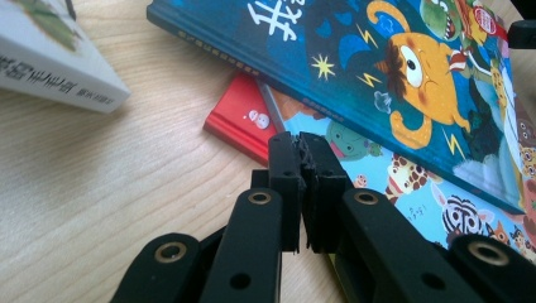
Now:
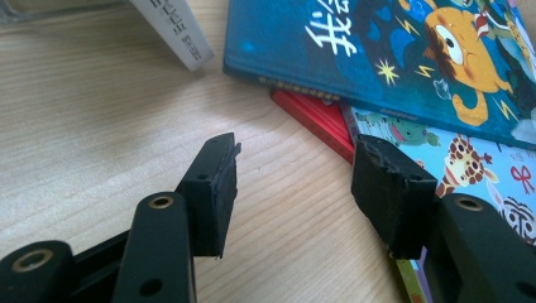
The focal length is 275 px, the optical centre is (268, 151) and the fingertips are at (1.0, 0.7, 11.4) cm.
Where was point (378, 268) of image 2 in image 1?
[327, 286]
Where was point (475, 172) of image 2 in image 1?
[419, 176]
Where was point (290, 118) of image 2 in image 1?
[225, 147]
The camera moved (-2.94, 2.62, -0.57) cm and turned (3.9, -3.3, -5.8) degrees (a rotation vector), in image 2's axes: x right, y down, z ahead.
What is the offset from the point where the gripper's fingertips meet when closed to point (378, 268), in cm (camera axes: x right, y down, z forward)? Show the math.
Same point in image 1: (327, 286)
Lens distortion: small
Corrected for the turn = (327, 286) rotated by (-3.9, 3.3, 5.8) degrees = (331, 318)
Shift in y = 318 − 268 = 50 px
Pixels from centre = 318 − 151 = 167 px
Depth = (focal length × move down − pixels from centre × move ahead) ÷ shift = (275 × 2.62 − 167 × (-0.57)) ÷ 50 = (720.5 − (-95.19)) ÷ 50 = 815.69 ÷ 50 = 16.3 cm
Right of the camera = (x − centre x) × depth ÷ focal length = (378 − 268) × 16.3 ÷ 275 = 6.5 cm
Down from the camera = (y − centre y) × depth ÷ focal length = (268 − 151) × 16.3 ÷ 275 = 6.9 cm
From the fingertips = (right, down, depth) − fingertips = (6.5, 6.9, 16.3) − (1.0, 0.7, 11.4) = (5.5, 6.2, 4.9) cm
Would the fingertips close on that exact spot? no
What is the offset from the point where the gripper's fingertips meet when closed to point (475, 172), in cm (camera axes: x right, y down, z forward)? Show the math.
Same point in image 1: (419, 176)
Lens distortion: small
Corrected for the turn = (419, 176) rotated by (-3.9, 3.3, 5.8) degrees = (438, 213)
Shift in y = 213 − 172 = 41 px
Pixels from centre = 213 − 151 = 62 px
Depth = (focal length × move down − pixels from centre × move ahead) ÷ shift = (275 × 2.62 − 62 × (-0.57)) ÷ 41 = (720.5 − (-35.34)) ÷ 41 = 755.84 ÷ 41 = 18.4 cm
Right of the camera ≈ 14.1 cm
Down from the camera ≈ 1.4 cm
From the fingertips = (right, down, depth) − fingertips = (14.1, 1.4, 18.4) − (1.0, 0.7, 11.4) = (13.1, 0.7, 7.0) cm
Would the fingertips close on that exact spot? no
